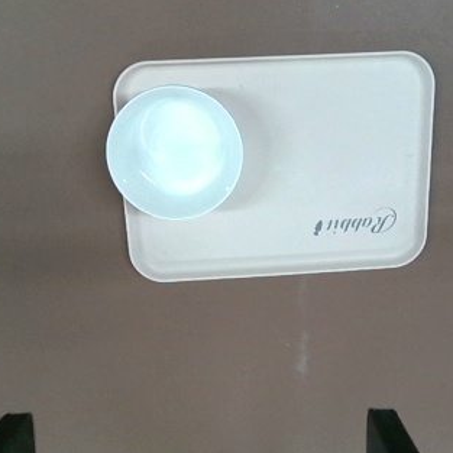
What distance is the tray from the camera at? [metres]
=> About 0.570 m
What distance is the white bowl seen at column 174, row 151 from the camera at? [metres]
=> About 0.530 m
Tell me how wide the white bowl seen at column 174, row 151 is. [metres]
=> About 0.120 m
